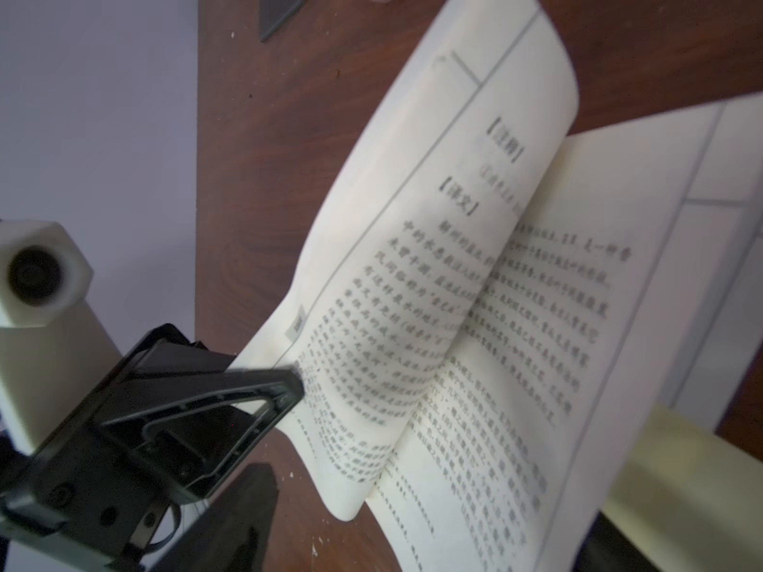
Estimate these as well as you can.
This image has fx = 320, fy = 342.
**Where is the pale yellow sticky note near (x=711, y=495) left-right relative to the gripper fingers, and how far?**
Right 88 millimeters.

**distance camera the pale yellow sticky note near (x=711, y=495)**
87 millimeters.

